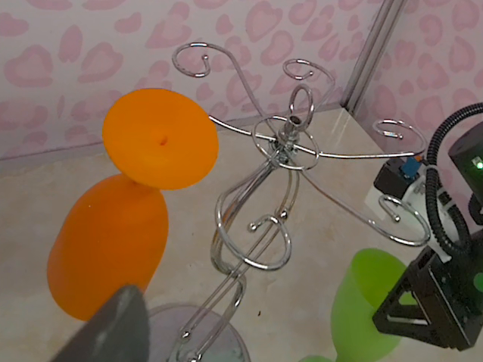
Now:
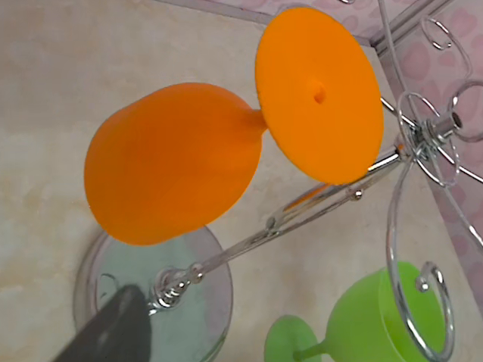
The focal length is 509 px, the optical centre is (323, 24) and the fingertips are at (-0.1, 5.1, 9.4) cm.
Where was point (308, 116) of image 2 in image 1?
[158, 157]
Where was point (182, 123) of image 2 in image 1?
[95, 207]
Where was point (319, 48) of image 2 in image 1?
[153, 109]
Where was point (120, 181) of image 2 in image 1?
[74, 268]
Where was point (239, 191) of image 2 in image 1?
[161, 240]
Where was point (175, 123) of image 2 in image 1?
[91, 210]
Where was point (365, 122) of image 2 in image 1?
[204, 145]
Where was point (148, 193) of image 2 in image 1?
[92, 266]
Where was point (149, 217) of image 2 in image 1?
[101, 284]
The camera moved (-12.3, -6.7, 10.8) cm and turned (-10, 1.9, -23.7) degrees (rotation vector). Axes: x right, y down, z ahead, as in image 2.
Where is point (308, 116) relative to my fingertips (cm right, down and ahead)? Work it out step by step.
In image 1: (158, 157)
Lens distortion: small
Without the rotation = (158, 157) rotated by (10, -1.9, 23.7) degrees = (121, -11)
Shift in x = 121 - 308 = -187 px
Pixels from centre = 121 - 323 = -202 px
Depth = (focal length × move right - pixels from centre × move ahead) / shift = (509 × (-12.3) - (-202) × 10.8) / (-187) = (-6260.7 - (-2181.6)) / (-187) = -4079.1 / (-187) = 21.8 cm
Right of the camera ≈ -0.6 cm
Down from the camera ≈ 3.7 cm
Offset = (right, down, depth) - fingertips = (-0.6, 3.7, 21.8) - (-0.1, 5.1, 9.4) = (-0.5, -1.4, 12.4) cm
Would closing now pinch that exact spot? no
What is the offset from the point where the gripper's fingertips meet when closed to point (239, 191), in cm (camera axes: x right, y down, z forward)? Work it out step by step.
In image 1: (161, 240)
Lens distortion: small
Without the rotation = (161, 240) rotated by (10, -1.9, 23.7) degrees = (97, 64)
Shift in x = 97 - 239 = -142 px
Pixels from centre = 97 - 323 = -226 px
Depth = (focal length × move right - pixels from centre × move ahead) / shift = (509 × (-12.3) - (-226) × 10.8) / (-142) = (-6260.7 - (-2440.8)) / (-142) = -3819.9 / (-142) = 26.9 cm
Right of the camera ≈ -4.4 cm
Down from the camera ≈ 8.2 cm
Offset = (right, down, depth) - fingertips = (-4.4, 8.2, 26.9) - (-0.1, 5.1, 9.4) = (-4.3, 3.1, 17.5) cm
Would closing now pinch that exact spot? no
